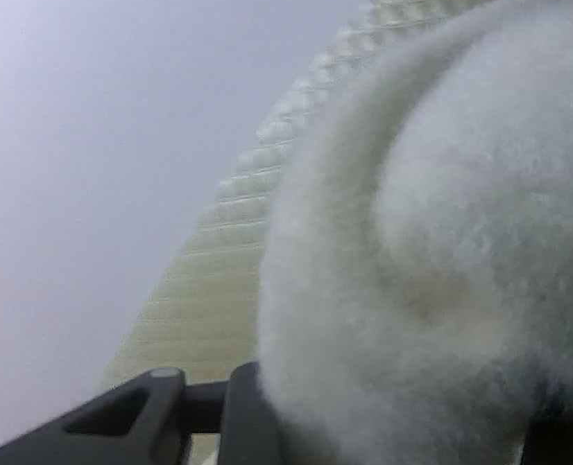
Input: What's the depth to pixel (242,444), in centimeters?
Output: 7.3 cm
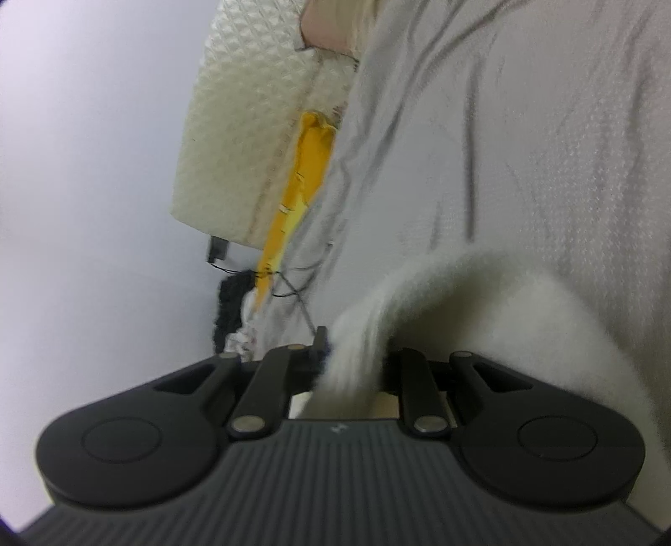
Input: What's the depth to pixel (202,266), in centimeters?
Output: 140.0 cm
